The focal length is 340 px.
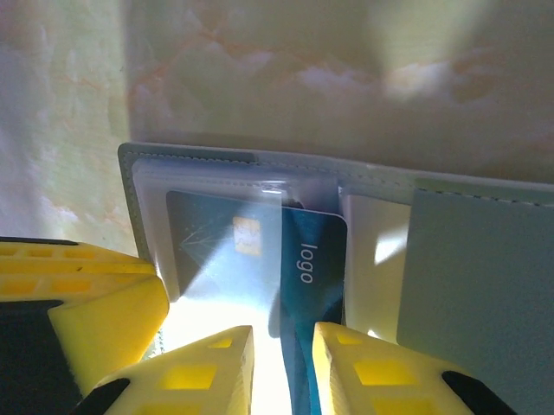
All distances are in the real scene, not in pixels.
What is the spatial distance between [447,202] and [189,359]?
0.208ft

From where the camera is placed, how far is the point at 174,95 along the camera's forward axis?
0.106 metres

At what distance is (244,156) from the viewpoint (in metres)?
0.097

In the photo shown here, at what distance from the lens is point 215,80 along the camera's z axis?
0.316ft

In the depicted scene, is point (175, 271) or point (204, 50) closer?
point (204, 50)

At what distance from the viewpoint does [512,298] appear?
6.8cm

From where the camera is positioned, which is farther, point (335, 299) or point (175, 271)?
point (175, 271)

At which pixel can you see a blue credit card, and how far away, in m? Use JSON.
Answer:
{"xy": [311, 258], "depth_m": 0.085}

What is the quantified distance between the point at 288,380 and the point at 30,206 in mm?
180

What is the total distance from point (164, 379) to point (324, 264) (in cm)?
4.3

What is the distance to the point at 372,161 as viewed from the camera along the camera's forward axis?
0.261 ft

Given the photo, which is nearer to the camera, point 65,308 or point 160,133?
point 65,308

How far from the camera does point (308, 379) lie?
0.098 meters

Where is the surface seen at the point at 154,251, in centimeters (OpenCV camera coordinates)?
(-4.5, 1.6, 12.2)

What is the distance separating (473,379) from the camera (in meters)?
0.060

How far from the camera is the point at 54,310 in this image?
8.0 centimetres

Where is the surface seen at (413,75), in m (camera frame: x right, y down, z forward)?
(0.028, -0.028, 0.069)
